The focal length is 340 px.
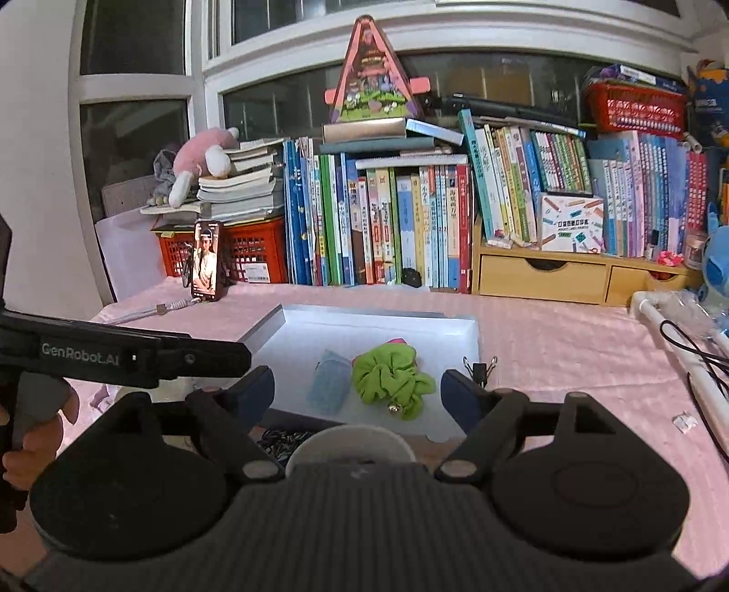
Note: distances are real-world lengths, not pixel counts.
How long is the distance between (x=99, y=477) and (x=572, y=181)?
67.3 centimetres

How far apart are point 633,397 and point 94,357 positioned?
0.464 meters

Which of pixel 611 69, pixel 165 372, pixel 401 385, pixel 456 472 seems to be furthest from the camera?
pixel 611 69

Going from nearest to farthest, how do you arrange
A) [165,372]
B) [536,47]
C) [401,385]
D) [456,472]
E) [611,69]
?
[456,472] → [165,372] → [401,385] → [611,69] → [536,47]

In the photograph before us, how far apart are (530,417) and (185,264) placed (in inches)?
31.04

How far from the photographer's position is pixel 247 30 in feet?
2.552

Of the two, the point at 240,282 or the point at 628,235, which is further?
the point at 240,282

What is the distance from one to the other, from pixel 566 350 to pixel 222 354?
0.418 m

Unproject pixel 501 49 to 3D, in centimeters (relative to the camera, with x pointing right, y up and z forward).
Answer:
(30.3, 52.2, 55.2)

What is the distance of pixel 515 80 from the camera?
24.96 inches

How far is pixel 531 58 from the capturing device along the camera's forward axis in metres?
0.576

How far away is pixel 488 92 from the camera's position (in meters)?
0.671

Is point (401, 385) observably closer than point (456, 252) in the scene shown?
Yes

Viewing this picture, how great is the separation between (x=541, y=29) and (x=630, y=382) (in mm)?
693

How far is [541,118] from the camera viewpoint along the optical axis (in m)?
0.490

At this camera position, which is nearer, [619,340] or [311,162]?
[619,340]

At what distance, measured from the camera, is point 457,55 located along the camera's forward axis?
620 mm

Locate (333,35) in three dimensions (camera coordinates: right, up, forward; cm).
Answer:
(-6.8, 61.4, 64.4)

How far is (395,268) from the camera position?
0.659 metres

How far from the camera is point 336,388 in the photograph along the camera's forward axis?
348mm

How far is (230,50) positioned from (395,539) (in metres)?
1.072

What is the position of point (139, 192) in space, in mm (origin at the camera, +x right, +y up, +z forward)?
(-559, 247, 696)

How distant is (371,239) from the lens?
0.645m
